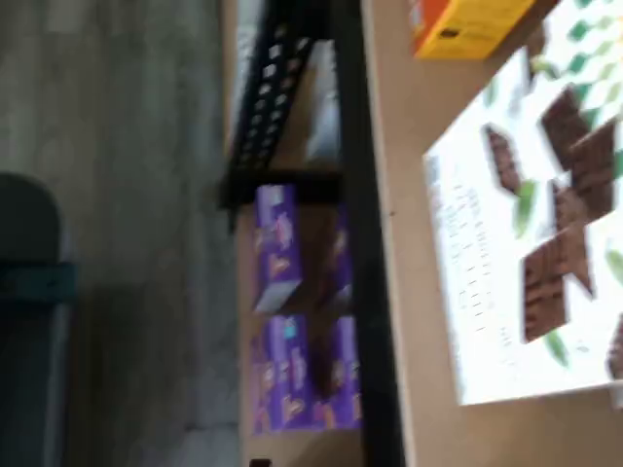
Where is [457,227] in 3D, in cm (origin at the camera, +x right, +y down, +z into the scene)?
(7.1, -0.9, 30.4)

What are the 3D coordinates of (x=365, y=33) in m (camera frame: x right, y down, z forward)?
(0.029, -0.132, 0.370)

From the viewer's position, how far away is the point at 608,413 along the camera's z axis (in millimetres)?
324

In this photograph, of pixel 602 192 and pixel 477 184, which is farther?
pixel 477 184

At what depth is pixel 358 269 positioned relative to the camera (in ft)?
1.200

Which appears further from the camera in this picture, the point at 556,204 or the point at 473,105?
the point at 473,105

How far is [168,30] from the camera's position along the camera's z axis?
1185 millimetres

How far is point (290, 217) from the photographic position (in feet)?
2.621

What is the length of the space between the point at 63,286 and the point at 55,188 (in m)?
0.459

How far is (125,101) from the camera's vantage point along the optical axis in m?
1.112

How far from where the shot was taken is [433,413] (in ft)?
0.983

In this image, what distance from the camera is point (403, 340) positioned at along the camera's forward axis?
30.8cm

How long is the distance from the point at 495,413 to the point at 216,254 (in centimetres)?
80.0

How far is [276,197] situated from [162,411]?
0.411 metres

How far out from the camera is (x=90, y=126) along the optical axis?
1.078 meters

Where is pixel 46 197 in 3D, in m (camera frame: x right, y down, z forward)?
(-0.315, -0.053, 0.681)

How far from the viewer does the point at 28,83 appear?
107.9 cm

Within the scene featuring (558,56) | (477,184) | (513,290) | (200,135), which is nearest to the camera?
(558,56)

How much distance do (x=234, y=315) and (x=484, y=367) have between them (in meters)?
0.783

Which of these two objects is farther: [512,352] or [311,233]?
[311,233]

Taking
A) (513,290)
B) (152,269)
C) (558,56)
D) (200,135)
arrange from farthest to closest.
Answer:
(200,135), (152,269), (513,290), (558,56)

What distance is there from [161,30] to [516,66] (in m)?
1.070

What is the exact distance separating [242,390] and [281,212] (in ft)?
1.017
